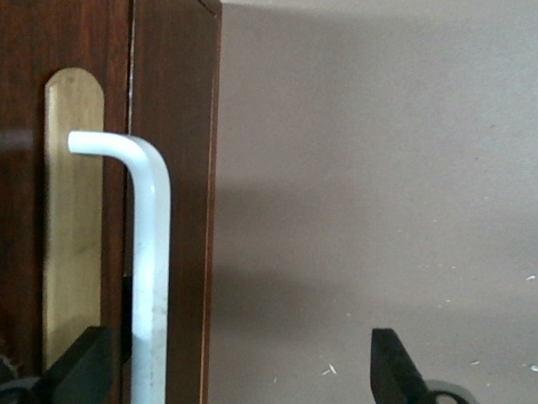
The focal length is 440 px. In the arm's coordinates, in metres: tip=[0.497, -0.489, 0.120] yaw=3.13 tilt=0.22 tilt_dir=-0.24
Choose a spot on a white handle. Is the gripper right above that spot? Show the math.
White handle: pixel (139, 156)
Spot straight below the gripper: (296, 270)
Offset right in the picture ≈ -0.023 m
Offset up in the picture ≈ 0.073 m
Picture right, in the arm's axes = (cos(yaw), sin(yaw)) = (cos(3.13), sin(3.13)) = (-1.000, 0.012)
Picture up, in the arm's axes = (-sin(yaw), cos(yaw)) = (-0.012, -1.000)
Move = offset right × picture right + offset up × picture up = -0.023 × (-1.000, 0.012) + 0.073 × (-0.012, -1.000) = (0.022, -0.073) m
New position = tip + move = (0.497, -0.489) + (0.022, -0.073) = (0.519, -0.562) m
Distance to move = √(0.022² + (-0.073)²) = 0.076 m
Lined up (within 0.02 m)? 0.076 ≥ 0.02, so no
